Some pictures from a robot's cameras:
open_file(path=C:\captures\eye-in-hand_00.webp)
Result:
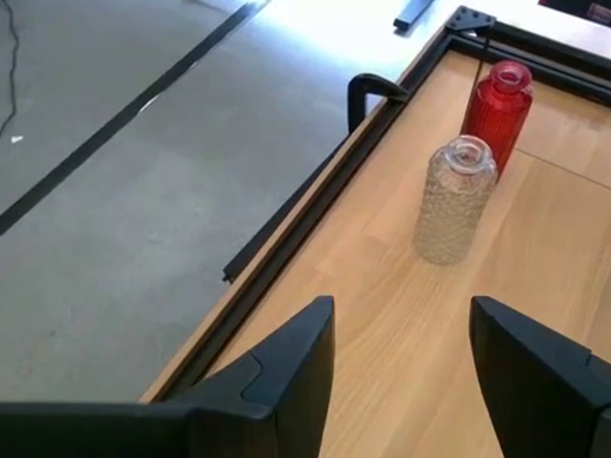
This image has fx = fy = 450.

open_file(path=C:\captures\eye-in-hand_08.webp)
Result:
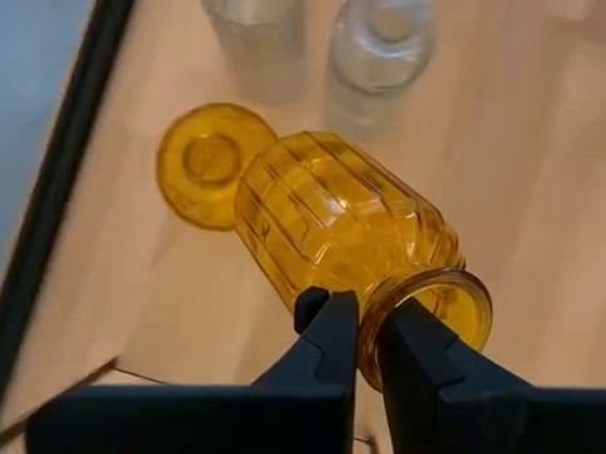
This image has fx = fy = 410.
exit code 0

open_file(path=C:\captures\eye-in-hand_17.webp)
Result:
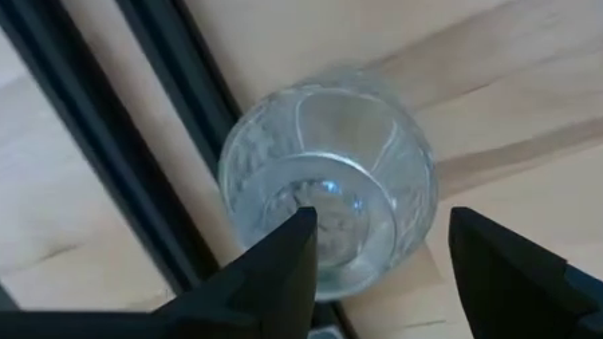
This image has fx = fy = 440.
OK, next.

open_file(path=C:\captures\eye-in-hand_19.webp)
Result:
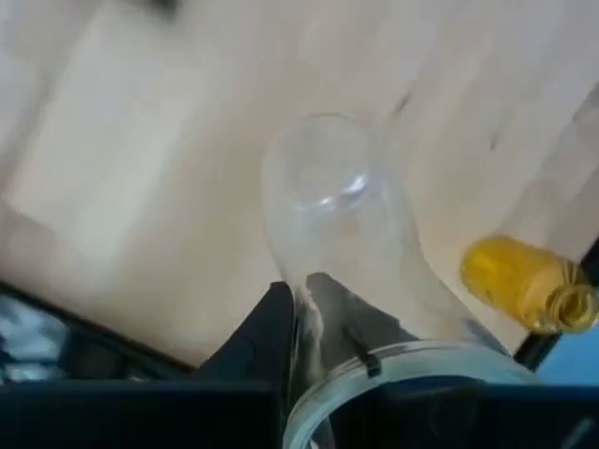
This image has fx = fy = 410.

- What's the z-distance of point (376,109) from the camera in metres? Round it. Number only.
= 0.3
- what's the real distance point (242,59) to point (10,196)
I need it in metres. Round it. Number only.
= 0.2
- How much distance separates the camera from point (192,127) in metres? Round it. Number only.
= 0.3
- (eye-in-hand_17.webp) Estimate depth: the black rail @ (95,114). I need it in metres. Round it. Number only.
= 0.2
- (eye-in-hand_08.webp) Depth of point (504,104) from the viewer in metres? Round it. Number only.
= 0.4
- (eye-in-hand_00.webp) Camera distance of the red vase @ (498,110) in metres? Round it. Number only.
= 0.4
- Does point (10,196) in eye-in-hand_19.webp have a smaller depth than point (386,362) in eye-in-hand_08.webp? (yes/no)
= no
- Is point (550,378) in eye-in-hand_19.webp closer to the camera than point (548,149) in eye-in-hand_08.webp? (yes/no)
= no
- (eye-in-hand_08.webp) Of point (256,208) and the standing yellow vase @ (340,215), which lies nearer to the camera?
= standing yellow vase @ (340,215)
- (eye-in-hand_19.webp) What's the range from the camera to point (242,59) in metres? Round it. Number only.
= 0.3
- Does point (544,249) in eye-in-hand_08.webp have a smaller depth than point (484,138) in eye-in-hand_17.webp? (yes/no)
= no
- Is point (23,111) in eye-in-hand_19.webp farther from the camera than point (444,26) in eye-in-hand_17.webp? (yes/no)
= yes
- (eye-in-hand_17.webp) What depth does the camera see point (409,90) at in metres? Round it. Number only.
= 0.2
